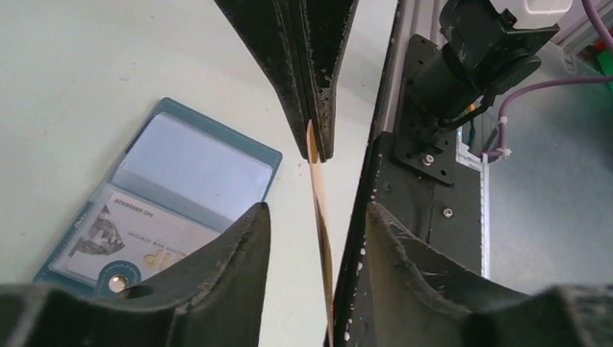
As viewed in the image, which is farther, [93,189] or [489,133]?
[489,133]

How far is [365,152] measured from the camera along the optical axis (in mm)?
395

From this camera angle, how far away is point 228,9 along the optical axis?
10.1cm

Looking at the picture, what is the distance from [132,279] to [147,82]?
168mm

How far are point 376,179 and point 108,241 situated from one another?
221 millimetres

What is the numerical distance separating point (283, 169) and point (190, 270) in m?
0.256

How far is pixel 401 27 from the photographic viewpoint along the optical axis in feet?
1.655

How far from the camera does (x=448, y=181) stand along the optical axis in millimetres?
396

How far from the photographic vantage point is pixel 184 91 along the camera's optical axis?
13.34 inches

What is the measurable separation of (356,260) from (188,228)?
5.20 inches

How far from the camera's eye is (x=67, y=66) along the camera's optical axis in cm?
31.0

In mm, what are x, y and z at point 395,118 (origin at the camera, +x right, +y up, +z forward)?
(91, 56, 416)

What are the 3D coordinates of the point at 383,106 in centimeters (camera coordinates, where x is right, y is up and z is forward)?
(8.1, 7.1, 43.0)

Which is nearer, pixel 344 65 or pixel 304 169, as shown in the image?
pixel 304 169

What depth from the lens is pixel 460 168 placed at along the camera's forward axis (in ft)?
1.377

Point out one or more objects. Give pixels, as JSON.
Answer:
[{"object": "yellow-orange card", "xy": [320, 209]}]

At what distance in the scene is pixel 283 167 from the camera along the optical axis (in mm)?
343

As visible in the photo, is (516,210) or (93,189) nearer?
(93,189)
